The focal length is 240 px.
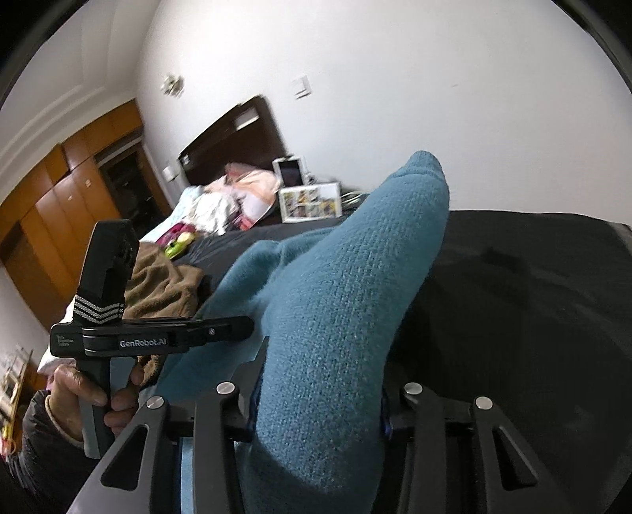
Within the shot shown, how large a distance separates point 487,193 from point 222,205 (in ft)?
4.678

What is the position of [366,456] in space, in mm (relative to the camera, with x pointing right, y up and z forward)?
(15, -60, 64)

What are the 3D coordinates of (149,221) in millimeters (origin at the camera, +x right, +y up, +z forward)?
(-3152, 1007, 3527)

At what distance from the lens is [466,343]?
0.558 feet

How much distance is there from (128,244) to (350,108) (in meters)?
0.961

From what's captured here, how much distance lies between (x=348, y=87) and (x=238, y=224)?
85.2 cm

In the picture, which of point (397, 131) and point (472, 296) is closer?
point (472, 296)

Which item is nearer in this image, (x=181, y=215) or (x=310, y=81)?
(x=310, y=81)

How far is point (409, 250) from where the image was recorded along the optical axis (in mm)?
94

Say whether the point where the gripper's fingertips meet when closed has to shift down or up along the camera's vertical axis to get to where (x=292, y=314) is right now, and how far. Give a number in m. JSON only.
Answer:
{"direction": "up", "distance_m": 0.023}

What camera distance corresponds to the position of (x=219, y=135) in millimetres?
1377

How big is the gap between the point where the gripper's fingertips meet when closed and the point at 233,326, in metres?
0.076

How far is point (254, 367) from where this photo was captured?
0.088m

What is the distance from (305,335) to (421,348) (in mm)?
141

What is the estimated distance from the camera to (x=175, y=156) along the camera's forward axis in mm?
2202

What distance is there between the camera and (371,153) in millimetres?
886

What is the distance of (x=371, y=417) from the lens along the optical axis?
6.9cm

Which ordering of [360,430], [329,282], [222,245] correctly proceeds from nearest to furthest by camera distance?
1. [360,430]
2. [329,282]
3. [222,245]

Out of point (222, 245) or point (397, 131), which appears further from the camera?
point (397, 131)

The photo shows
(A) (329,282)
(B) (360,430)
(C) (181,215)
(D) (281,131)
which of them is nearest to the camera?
(B) (360,430)

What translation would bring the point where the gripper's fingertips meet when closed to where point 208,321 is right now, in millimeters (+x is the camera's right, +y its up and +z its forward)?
(-78, 7, 20)

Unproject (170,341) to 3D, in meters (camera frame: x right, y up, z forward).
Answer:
(-0.092, -0.039, 0.123)

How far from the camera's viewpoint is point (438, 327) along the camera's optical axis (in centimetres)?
19.3

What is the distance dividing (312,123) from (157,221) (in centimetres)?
406.5

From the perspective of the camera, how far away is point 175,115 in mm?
1642

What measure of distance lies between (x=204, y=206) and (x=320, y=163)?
2.825 feet

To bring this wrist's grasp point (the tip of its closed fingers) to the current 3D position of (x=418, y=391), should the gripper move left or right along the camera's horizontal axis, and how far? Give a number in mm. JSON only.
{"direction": "right", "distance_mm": 33}
